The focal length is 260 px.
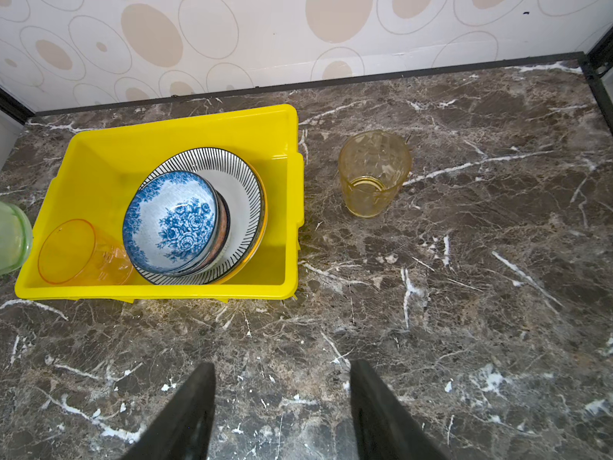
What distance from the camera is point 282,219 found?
1.298 feet

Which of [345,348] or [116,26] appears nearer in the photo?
[345,348]

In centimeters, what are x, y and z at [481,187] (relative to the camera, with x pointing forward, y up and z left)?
(39.0, 5.6, -24.5)

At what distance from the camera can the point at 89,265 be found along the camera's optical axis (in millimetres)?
309

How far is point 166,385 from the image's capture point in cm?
33.4

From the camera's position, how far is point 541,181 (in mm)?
385

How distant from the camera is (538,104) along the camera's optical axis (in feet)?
1.404

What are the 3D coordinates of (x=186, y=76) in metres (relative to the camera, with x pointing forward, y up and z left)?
(0.516, 0.302, 0.253)

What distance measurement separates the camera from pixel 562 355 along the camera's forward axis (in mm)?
313

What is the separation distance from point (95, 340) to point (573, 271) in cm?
64.6

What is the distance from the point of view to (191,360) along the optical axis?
0.342 metres

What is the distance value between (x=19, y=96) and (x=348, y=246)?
0.828 meters

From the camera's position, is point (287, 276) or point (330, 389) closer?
point (287, 276)

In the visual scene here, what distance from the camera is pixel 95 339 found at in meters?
0.362

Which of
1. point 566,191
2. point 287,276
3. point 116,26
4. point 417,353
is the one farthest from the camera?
point 116,26

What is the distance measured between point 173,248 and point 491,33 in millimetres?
593

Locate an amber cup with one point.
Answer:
[373, 175]

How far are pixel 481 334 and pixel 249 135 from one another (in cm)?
38.6
